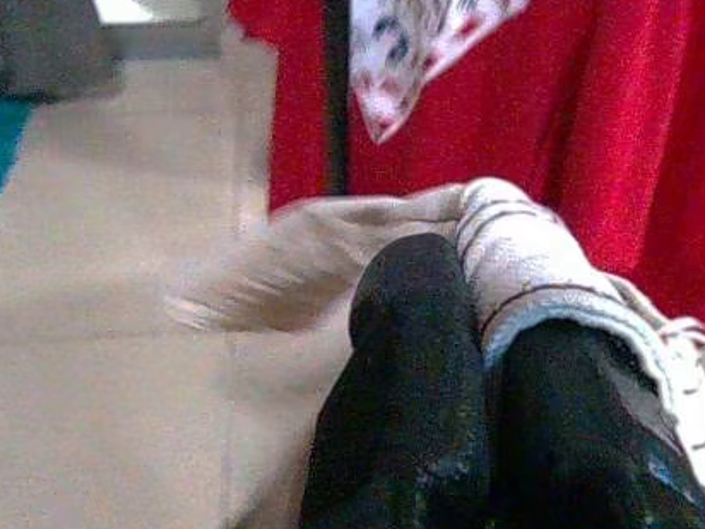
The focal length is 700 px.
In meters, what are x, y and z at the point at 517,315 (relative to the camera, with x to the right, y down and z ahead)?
(0.017, 0.005, 0.070)

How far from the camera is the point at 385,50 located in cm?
56.0

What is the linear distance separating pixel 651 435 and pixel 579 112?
449mm

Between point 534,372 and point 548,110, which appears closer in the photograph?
point 534,372

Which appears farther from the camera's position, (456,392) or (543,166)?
(543,166)

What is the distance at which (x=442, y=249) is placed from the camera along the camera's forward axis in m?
0.082

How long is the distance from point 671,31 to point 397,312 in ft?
1.403

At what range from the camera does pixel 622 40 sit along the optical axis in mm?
420

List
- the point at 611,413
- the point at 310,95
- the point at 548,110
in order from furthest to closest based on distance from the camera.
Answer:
the point at 310,95 > the point at 548,110 > the point at 611,413

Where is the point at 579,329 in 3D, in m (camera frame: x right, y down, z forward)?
(0.023, 0.007, 0.069)

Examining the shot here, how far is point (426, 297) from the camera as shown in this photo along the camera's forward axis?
2.77 inches

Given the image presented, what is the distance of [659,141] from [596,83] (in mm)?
69

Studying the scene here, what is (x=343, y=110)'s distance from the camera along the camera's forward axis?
61.3 centimetres

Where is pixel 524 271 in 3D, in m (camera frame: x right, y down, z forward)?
(0.020, 0.001, 0.078)

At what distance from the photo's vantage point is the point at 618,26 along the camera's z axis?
0.416 metres

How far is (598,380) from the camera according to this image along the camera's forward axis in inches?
2.47

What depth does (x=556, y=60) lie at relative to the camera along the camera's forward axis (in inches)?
18.38

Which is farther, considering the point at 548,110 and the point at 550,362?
the point at 548,110

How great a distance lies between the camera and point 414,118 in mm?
585

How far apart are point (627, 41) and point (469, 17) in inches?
4.81

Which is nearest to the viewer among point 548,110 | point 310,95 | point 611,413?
point 611,413

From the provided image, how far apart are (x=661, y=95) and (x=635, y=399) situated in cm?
44.5

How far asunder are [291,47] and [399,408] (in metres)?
0.587
